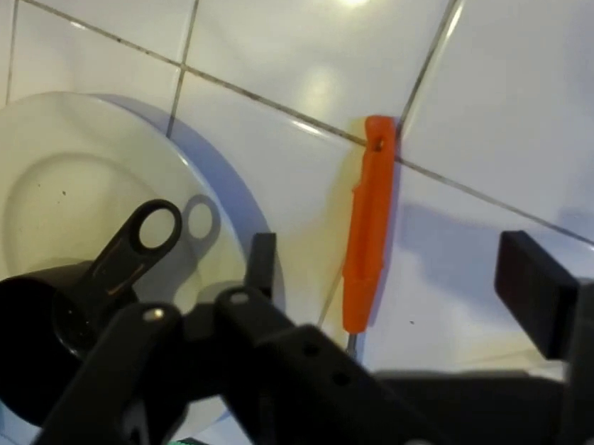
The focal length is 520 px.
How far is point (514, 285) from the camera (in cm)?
15.2
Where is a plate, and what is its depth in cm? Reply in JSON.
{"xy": [48, 211], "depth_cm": 30.6}
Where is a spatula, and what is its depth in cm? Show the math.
Location: (367, 232)
Endpoints: (349, 233), (385, 238)
Apparent size = sqrt((385 - 349)**2 + (238 - 233)**2) = 36 px
Actual size ~ 1.6 cm
Distance = focal length * actual size / apparent size = 520 * 1.6 / 36 = 23.1 cm
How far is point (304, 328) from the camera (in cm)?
10.1
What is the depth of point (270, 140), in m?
0.252
